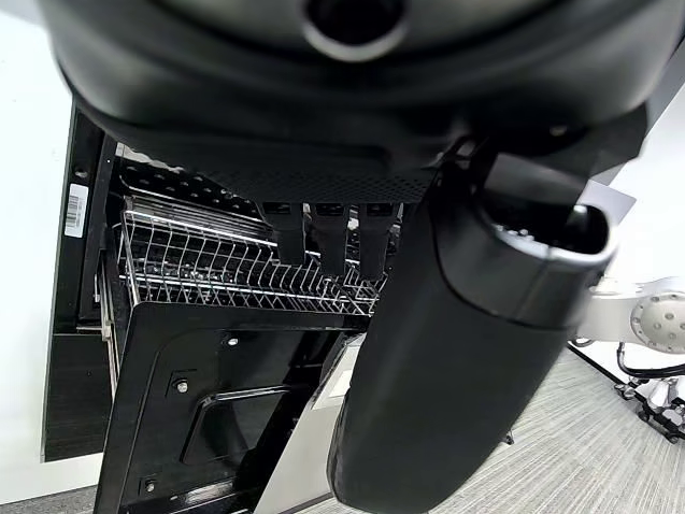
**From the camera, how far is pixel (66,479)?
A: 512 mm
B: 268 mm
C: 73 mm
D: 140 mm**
A: 512 mm

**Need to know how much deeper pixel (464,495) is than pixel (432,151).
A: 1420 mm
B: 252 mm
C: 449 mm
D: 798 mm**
D: 798 mm

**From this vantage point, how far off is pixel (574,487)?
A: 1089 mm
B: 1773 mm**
A: 1089 mm

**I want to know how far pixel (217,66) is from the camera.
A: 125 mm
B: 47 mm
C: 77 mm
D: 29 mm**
B: 47 mm

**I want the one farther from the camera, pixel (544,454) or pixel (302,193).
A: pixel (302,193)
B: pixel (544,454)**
B: pixel (544,454)

